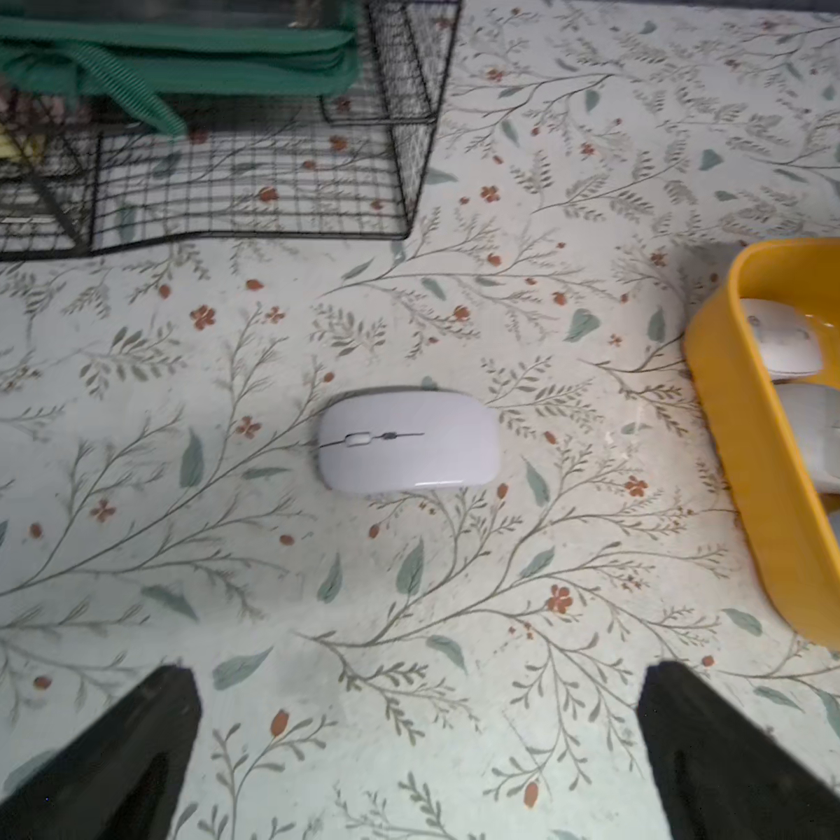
| range to the white mouse at x=402, y=439 (centimeters) | 27 |
| length of the white mouse at x=402, y=439 (centimeters) | 11 |
| grip width for the white mouse at x=402, y=439 (centimeters) | 6 |
